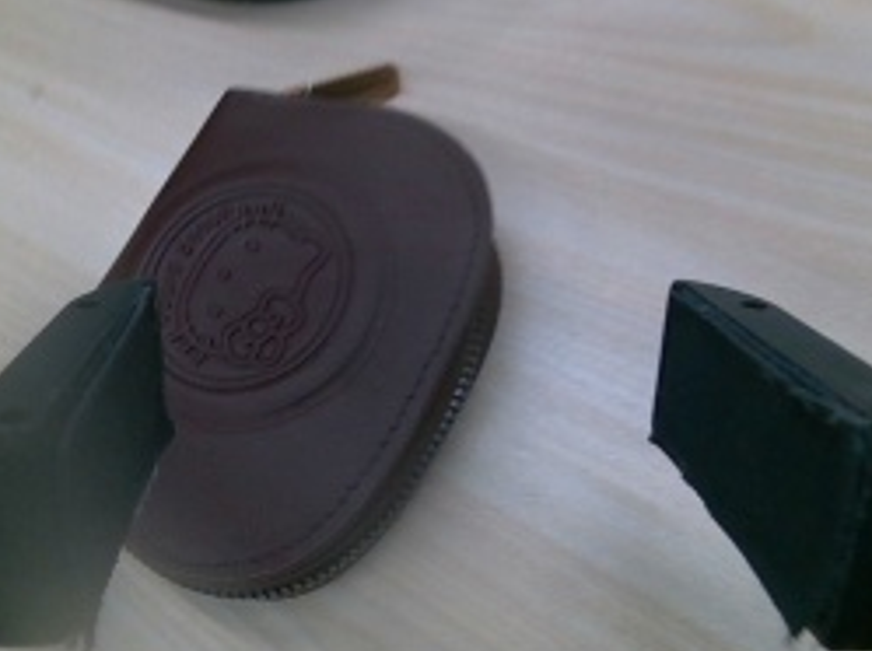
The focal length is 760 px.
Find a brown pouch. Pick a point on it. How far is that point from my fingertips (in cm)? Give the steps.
Where the fingertips would meet: pixel (402, 323), depth ≈ 11.2 cm
Brown pouch: pixel (309, 243), depth ≈ 16.3 cm
Ahead = object depth − fingertip depth = 16.3 − 11.2 = 5.1 cm
Right of the fingertips ≈ -1.6 cm
Down from the fingertips ≈ -1.4 cm
Total distance = √(ahead² + right² + down²) = √(5.1² + (-1.6)² + (-1.4)²) = 5.5 cm
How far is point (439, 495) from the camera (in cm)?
16.0
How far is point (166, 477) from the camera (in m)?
0.150
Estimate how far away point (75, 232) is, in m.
0.219
